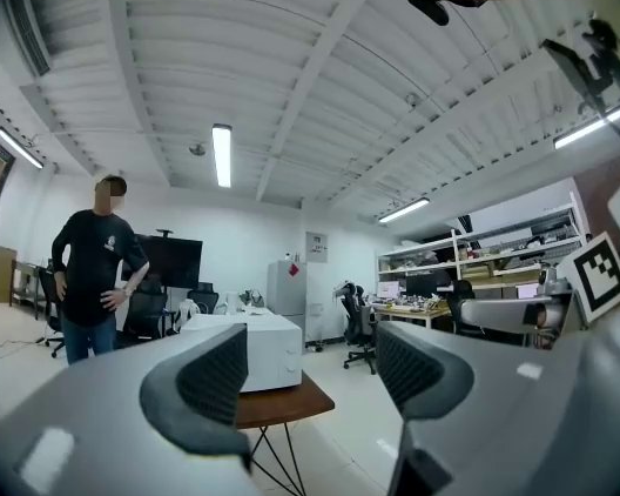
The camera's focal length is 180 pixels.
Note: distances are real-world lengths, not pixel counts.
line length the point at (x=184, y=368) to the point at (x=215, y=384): 2 cm.
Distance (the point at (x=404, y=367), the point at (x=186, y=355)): 9 cm.
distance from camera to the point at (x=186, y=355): 5 cm.
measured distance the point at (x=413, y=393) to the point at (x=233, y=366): 8 cm.
